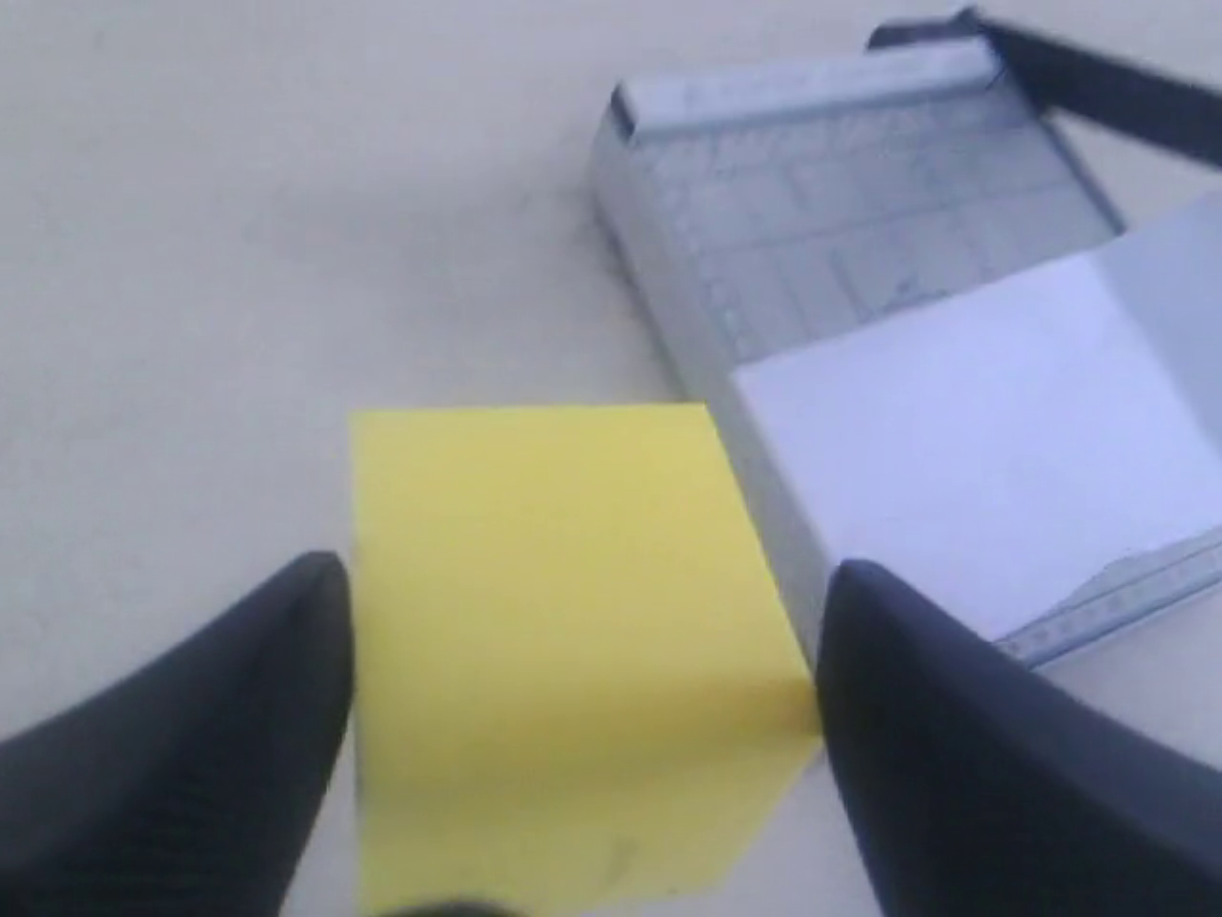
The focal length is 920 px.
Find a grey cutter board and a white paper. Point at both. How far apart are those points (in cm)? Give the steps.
Grey cutter board: pixel (795, 201), depth ≈ 32.3 cm
White paper: pixel (995, 444), depth ≈ 29.0 cm
Gap across the image ≈ 10.1 cm
Depth gap = 32.3 − 29.0 = 3.3 cm
Distance = √(gap across the image² + depth gap²) = √(10.1² + 3.3²) = 10.6 cm
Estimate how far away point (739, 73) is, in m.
0.336
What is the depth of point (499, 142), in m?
0.361
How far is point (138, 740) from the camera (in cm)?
7.2
